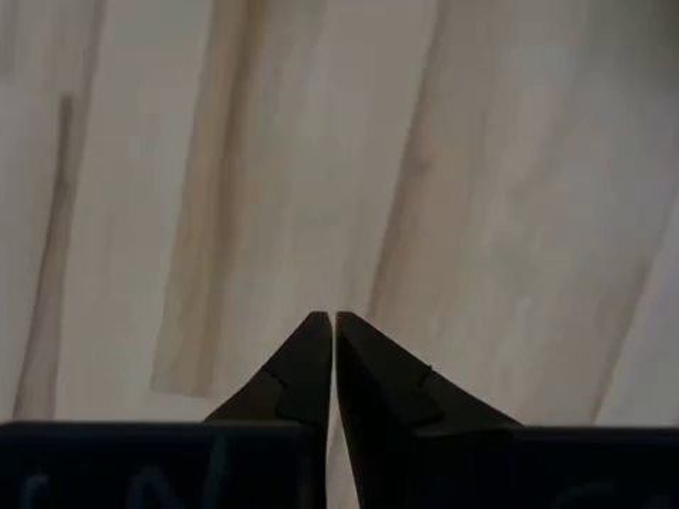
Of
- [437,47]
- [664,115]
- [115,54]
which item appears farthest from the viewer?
[664,115]

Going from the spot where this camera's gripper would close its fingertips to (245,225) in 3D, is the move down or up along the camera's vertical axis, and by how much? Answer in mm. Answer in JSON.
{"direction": "up", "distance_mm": 33}

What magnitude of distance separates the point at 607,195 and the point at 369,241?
117 mm

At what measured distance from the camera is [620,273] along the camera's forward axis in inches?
9.34

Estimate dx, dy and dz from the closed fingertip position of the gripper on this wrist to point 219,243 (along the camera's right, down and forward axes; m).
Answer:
(-0.053, -0.025, 0.088)

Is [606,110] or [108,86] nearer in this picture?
[108,86]

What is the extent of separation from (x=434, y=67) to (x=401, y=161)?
0.139ft

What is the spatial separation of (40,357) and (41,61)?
0.126m

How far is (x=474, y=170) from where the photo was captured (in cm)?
21.3

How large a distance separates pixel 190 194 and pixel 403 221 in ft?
0.313

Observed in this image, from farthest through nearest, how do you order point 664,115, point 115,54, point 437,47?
point 664,115
point 437,47
point 115,54

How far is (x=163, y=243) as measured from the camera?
0.193 meters

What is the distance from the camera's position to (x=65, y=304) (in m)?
0.190

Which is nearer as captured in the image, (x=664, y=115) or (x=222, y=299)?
(x=222, y=299)

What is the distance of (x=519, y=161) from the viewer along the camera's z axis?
21.7cm

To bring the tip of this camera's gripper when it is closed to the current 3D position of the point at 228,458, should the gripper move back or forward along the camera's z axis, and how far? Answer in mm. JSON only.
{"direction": "back", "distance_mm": 76}

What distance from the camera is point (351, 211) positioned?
206 millimetres

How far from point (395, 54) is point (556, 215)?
0.107 metres

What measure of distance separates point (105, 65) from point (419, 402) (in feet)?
0.597

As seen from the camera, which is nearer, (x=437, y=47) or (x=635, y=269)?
(x=437, y=47)

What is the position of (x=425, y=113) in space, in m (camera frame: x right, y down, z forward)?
(0.037, -0.061, 0.204)

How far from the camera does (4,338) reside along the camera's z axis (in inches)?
7.40

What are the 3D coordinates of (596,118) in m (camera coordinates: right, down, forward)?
(0.117, -0.062, 0.220)

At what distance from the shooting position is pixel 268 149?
195mm

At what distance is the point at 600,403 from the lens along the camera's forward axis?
250 millimetres

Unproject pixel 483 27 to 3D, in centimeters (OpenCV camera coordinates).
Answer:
(6.1, -9.7, 20.2)

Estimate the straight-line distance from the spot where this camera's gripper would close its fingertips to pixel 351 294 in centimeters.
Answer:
10.4
